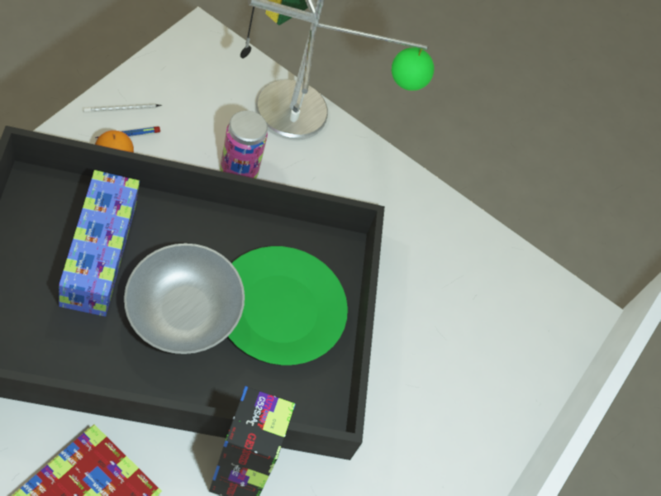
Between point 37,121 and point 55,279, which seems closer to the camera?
point 55,279

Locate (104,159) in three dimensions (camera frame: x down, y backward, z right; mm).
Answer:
(-138, -1454, -351)

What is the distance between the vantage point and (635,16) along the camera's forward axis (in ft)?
10.075

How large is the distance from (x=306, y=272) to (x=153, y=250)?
0.789ft

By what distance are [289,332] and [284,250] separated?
13.8 cm

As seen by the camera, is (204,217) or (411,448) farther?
(204,217)

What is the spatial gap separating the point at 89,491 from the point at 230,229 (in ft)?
1.553

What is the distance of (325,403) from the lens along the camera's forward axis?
4.527ft

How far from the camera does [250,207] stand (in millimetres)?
1521

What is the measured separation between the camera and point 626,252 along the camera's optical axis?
2553mm

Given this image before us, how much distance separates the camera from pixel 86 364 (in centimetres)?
133.5

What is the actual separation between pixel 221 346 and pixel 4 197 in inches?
16.25

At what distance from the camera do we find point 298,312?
1445 millimetres

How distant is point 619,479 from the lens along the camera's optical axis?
2196 millimetres

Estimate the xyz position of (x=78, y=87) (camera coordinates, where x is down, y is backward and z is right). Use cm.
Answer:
(-42.2, -245.8, -66.3)

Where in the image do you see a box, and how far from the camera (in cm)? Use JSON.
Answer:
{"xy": [252, 444], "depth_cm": 111.5}

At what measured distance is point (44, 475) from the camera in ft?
3.985

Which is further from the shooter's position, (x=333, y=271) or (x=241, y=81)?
(x=241, y=81)
